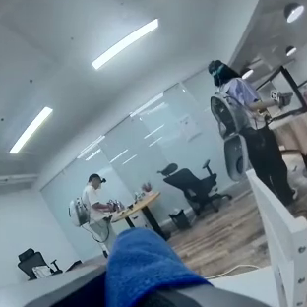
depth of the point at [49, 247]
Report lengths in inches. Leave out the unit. 97.1
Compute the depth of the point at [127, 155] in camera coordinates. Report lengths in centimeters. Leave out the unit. 316.1
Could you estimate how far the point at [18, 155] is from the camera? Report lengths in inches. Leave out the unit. 110.8
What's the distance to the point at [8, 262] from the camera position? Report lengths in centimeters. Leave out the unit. 142.8
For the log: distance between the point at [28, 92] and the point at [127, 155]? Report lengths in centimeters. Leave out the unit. 246.2
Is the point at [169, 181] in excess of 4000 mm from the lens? No.
